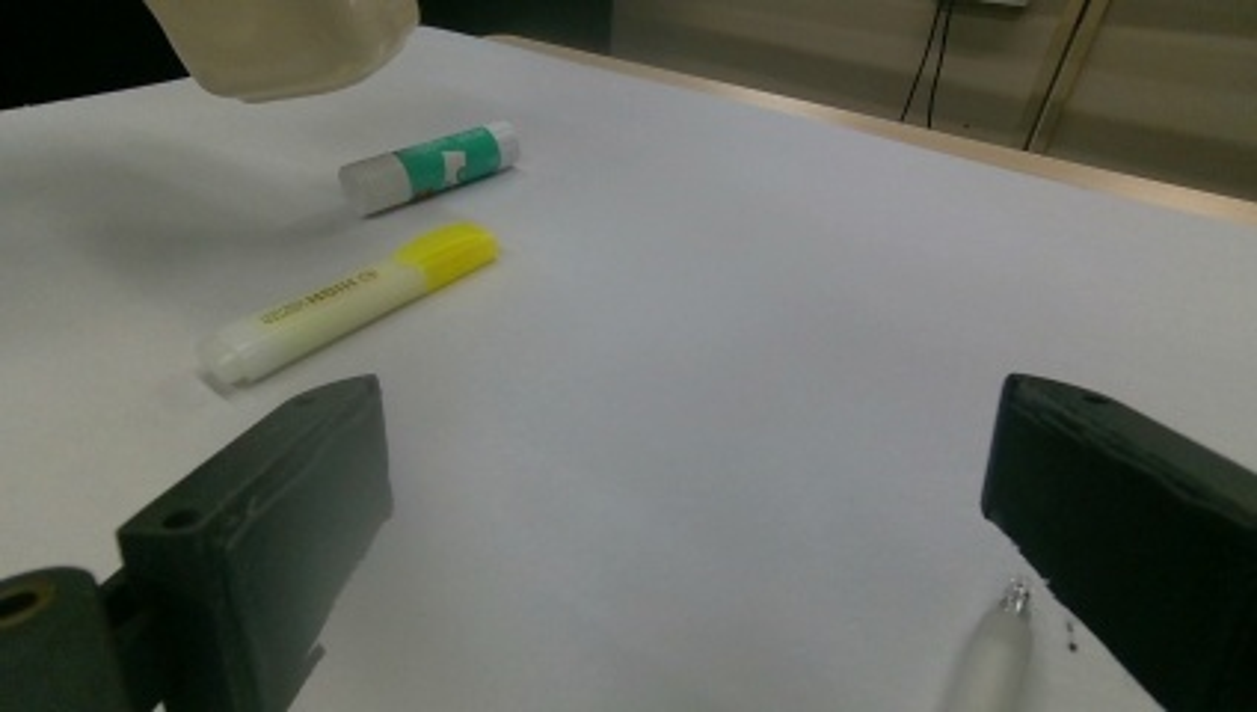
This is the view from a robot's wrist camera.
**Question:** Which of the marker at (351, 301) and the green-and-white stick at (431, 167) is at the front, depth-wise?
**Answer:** The marker is closer.

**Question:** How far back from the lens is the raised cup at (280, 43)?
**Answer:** The camera is 23.6 centimetres from the raised cup at (280, 43).

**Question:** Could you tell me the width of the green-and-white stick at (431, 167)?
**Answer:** Maybe 2.5 centimetres.

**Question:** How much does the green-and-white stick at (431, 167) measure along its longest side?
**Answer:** It's 9.6 centimetres long.

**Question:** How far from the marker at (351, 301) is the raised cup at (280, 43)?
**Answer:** It's about 9.8 centimetres.

